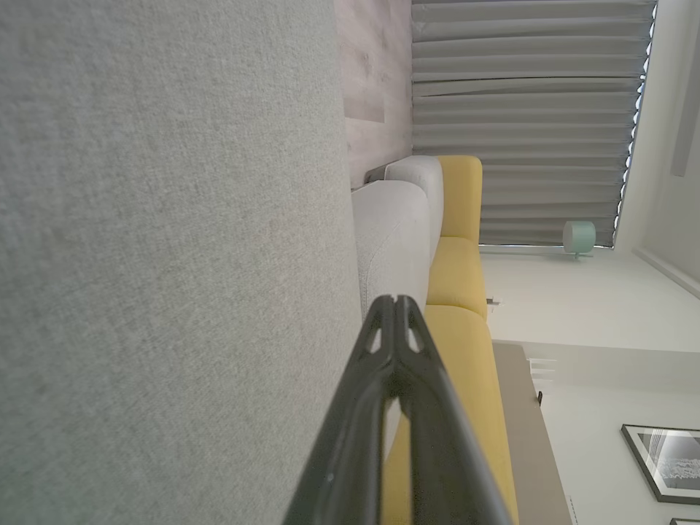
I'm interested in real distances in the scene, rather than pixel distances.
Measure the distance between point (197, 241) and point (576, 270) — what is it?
3.249m

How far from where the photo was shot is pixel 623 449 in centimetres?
144.2

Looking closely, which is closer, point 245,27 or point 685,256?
point 245,27

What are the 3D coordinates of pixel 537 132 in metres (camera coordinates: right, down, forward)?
(1.709, -1.196, 3.104)

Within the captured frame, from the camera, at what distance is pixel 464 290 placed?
182.9cm

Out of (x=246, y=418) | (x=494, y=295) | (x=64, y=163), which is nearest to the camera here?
(x=64, y=163)

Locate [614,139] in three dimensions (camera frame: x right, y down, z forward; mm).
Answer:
(2364, -1114, 2945)

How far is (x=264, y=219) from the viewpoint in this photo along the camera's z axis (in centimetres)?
21.1

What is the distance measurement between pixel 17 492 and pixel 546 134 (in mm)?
3739

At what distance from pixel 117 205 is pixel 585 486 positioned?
1852 mm

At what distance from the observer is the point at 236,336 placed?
0.186 m

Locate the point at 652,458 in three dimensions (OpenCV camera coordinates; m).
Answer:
(1.328, 0.866, 1.352)

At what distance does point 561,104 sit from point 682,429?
8.849 ft

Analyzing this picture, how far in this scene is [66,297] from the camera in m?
0.112

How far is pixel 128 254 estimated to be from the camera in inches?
5.17

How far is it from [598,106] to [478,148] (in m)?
1.070

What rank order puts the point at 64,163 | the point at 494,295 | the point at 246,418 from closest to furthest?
the point at 64,163, the point at 246,418, the point at 494,295

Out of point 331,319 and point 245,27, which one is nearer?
point 245,27

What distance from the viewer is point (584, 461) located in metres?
1.422

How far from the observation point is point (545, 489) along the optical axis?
3.521 feet

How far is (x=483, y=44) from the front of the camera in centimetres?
301.0

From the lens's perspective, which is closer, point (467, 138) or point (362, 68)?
point (362, 68)

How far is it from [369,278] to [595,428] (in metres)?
1.690
